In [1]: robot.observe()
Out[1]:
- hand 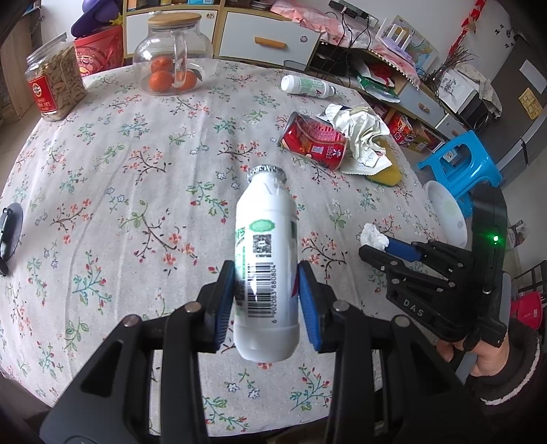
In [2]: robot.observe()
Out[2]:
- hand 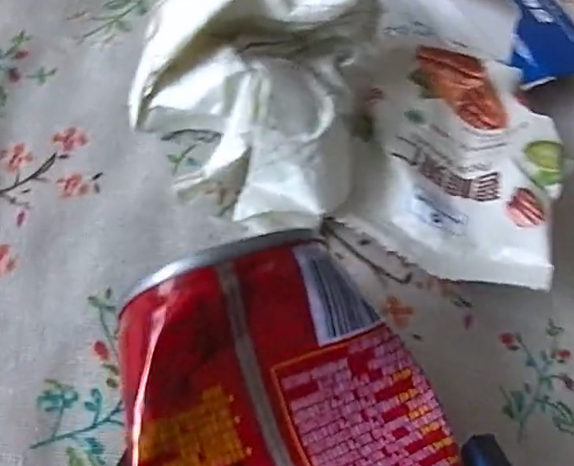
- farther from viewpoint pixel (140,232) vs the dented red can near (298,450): pixel (140,232)
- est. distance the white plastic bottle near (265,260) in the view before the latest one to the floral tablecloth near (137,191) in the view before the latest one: 6.2 in
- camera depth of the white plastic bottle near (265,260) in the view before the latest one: 4.1 in
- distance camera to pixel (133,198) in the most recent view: 6.0 in
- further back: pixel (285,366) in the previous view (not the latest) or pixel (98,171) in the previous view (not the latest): pixel (98,171) in the previous view (not the latest)
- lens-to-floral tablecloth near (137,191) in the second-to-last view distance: 7.2 in
